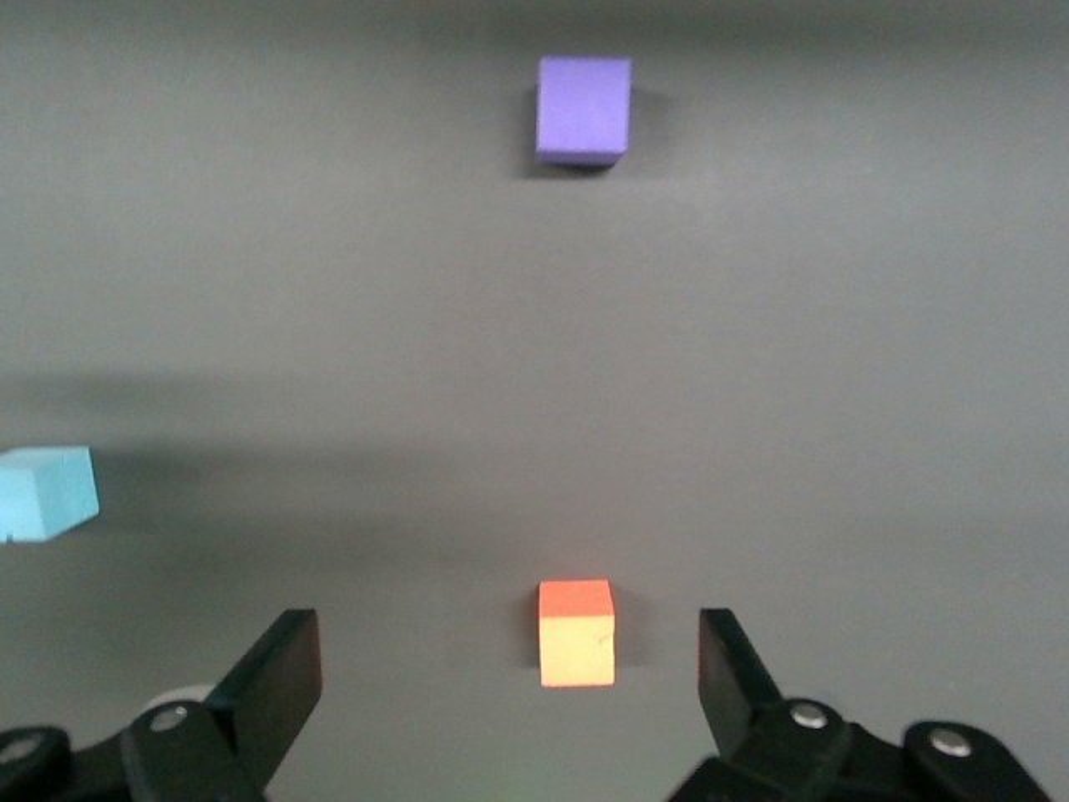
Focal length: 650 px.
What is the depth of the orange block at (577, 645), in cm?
53.2
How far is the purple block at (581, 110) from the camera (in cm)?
45.5
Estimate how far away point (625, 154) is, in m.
0.506
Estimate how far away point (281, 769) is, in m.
0.618
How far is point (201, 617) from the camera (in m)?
0.587
